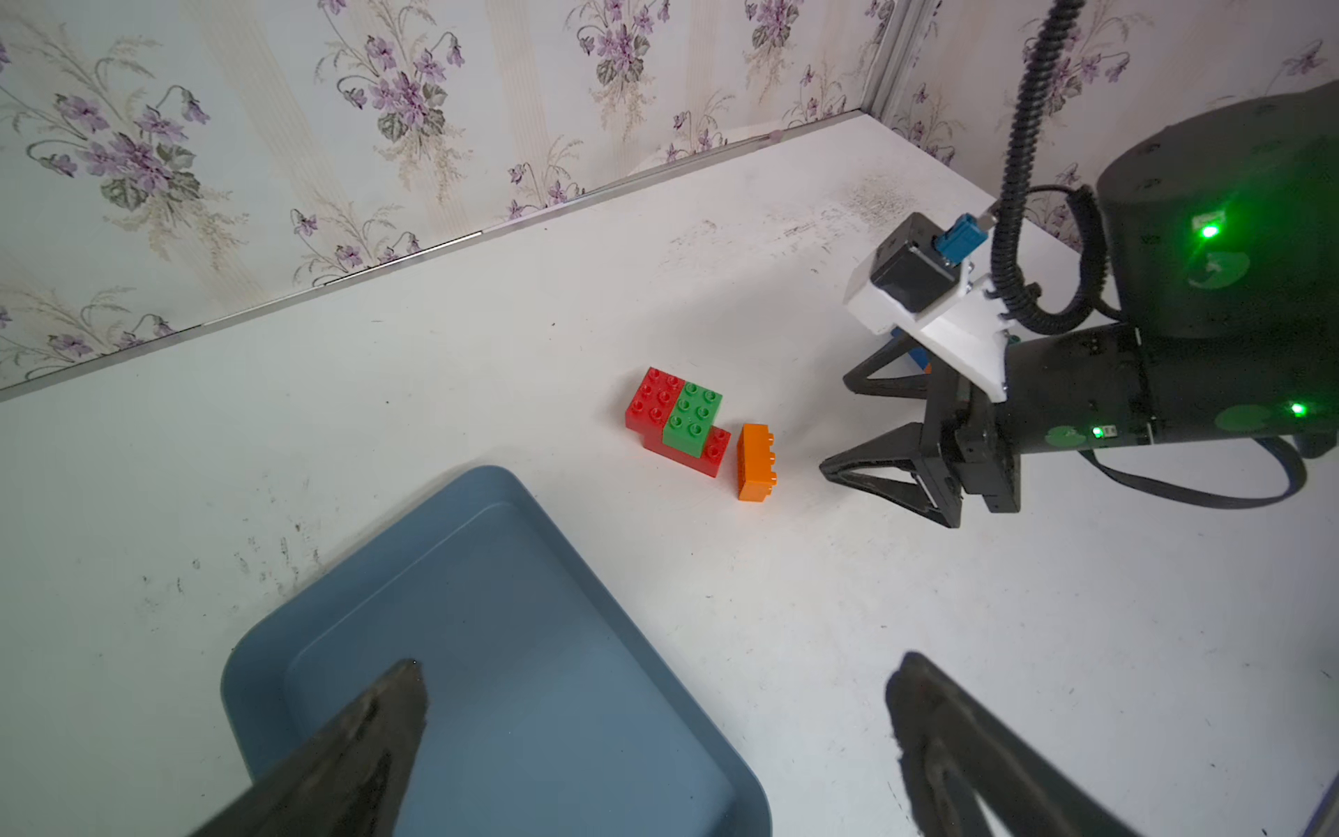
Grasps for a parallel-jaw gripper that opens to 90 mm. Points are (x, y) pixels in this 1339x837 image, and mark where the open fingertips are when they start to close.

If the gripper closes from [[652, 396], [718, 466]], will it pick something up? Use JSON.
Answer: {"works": false, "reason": "too_narrow"}

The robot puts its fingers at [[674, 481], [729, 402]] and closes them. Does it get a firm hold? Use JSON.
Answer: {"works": true}

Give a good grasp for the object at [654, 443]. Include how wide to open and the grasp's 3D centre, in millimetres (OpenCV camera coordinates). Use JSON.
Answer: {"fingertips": [[663, 474], [727, 403]], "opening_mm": 85, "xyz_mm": [28, 19, 382]}

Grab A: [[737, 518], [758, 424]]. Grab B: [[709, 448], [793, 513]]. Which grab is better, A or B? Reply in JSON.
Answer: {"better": "A", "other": "blocked"}

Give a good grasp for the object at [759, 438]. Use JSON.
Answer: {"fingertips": [[724, 467], [781, 471]]}

